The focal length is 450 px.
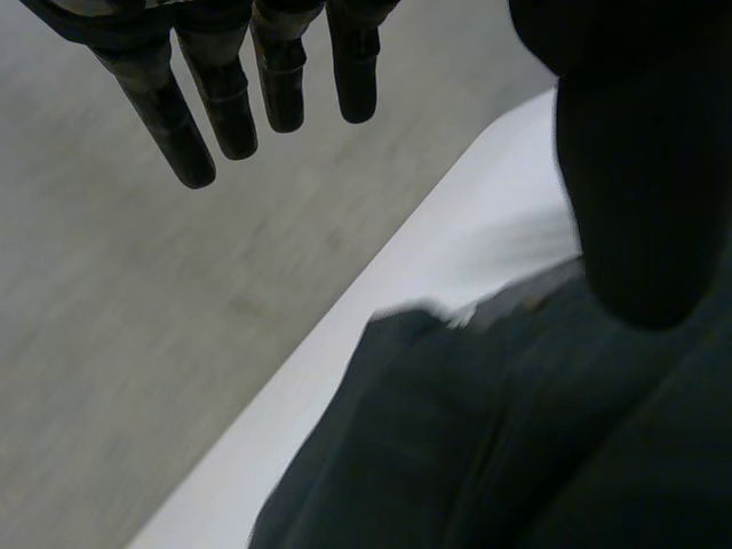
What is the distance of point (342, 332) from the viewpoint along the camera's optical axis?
2.054ft

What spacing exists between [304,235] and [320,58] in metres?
0.30

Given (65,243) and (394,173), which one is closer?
(65,243)

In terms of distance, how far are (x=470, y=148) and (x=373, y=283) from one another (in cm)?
37.7

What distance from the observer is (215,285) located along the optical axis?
0.64 m

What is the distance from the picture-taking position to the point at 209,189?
64.2 centimetres

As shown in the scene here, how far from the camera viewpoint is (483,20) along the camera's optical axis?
0.91 meters

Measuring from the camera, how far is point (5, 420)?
515 millimetres

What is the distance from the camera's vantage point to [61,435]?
53.9 cm

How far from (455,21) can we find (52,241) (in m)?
0.80

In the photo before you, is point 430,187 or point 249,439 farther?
point 430,187

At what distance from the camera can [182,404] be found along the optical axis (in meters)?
0.60

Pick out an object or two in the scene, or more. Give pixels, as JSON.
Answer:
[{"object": "shorts", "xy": [458, 459]}]

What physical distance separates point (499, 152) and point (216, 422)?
0.62m

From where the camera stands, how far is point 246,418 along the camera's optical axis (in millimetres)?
612

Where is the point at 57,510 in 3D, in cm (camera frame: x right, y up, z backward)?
(-37.0, -27.8, -53.2)

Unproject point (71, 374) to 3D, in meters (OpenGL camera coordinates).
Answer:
(-0.364, -0.119, -0.548)
